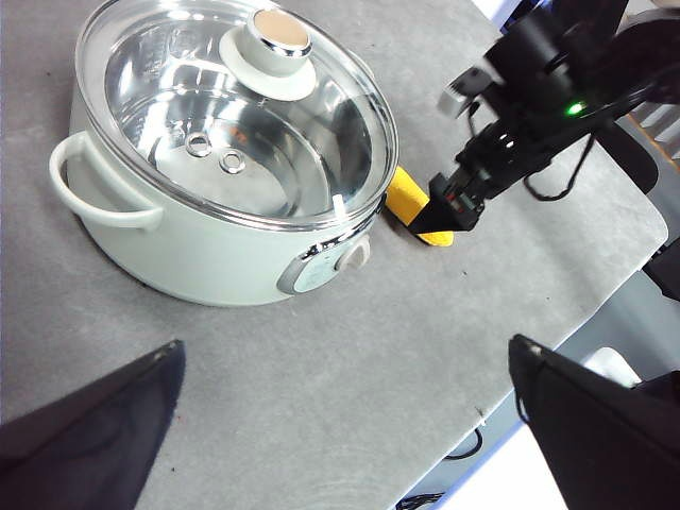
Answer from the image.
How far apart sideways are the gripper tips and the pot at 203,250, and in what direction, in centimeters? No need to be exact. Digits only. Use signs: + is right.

-10

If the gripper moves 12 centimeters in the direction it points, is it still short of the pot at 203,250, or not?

Yes

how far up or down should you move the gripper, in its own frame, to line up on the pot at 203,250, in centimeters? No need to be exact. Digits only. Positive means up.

-4

